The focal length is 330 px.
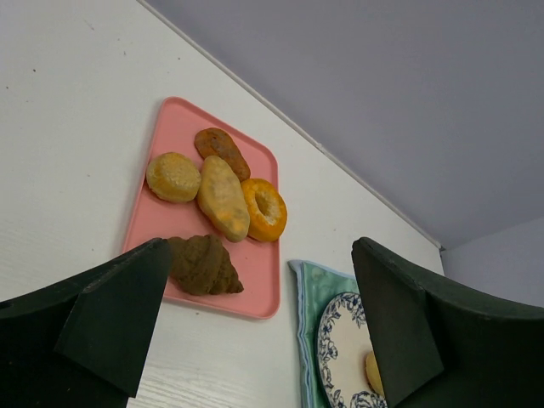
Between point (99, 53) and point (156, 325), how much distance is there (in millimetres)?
369

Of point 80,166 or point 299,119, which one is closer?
point 80,166

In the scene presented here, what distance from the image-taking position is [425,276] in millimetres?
96

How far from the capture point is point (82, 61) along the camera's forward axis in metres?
0.42

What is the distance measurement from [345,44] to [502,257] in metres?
0.70

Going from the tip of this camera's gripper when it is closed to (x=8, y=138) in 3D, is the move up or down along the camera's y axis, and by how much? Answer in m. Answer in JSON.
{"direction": "up", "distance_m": 0.086}

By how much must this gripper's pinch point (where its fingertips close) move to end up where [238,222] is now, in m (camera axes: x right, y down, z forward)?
(-0.039, 0.001, 0.271)

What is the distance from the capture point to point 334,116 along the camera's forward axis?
2.330ft

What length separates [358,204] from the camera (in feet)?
2.47

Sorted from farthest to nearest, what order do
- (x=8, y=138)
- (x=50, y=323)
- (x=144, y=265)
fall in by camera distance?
(x=8, y=138) > (x=144, y=265) > (x=50, y=323)

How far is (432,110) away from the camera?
667 mm

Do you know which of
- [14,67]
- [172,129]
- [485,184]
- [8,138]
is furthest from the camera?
[485,184]

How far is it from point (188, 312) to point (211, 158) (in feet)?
0.68

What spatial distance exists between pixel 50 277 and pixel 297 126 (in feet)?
1.81

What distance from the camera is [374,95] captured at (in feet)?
2.17

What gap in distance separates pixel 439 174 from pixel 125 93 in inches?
27.34

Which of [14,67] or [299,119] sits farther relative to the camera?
[299,119]

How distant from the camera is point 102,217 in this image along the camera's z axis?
35.5cm

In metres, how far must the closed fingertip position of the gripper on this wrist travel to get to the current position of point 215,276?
0.23

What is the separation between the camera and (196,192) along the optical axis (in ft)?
1.38

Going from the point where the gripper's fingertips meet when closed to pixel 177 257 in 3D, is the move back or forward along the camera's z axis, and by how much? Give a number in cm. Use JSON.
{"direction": "forward", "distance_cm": 20.7}

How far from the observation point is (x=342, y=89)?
66.1 centimetres

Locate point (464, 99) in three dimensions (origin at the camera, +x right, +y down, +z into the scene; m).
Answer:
(0.370, -0.212, 0.640)

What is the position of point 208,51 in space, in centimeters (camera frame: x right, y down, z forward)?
(-12.6, -30.2, 63.3)

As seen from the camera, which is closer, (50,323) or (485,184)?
(50,323)

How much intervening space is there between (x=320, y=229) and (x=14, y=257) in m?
0.45

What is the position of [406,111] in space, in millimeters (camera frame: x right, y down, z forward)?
(271, -199, 678)
